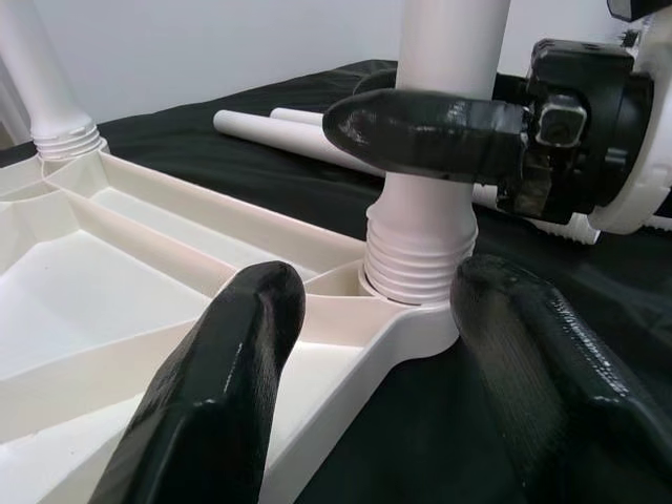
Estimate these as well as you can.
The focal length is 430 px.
i need the depth for point 206,317
Depth: 75 mm.
i need the depth for point 382,307
Depth: 182 mm.
i need the depth for point 655,176
Depth: 121 mm.
i need the depth for the corner socket @ 415,314
Depth: 179 mm.
i need the depth for point 483,63
Depth: 135 mm.
i need the depth for point 634,86
Depth: 122 mm.
What's the distance to point 511,302 from the camera position?
It's roughly 74 mm from the lens.
